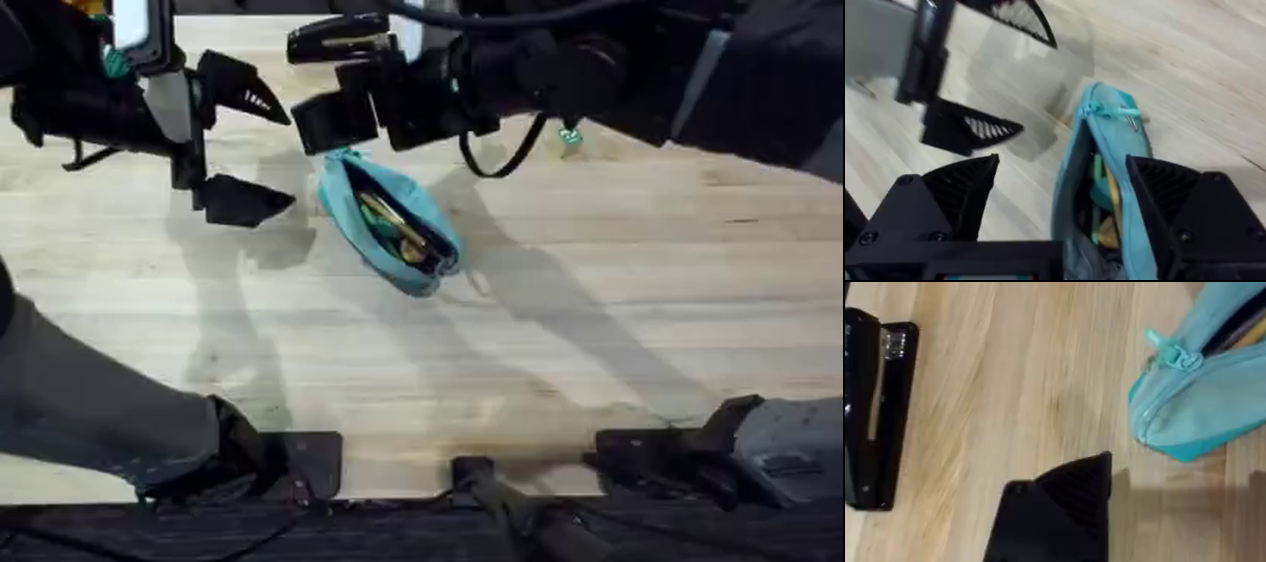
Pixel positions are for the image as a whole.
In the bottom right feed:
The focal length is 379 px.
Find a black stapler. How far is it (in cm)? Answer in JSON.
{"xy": [870, 409], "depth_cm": 33.8}
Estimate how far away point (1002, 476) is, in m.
0.334
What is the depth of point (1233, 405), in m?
0.259
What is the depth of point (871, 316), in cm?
33.6
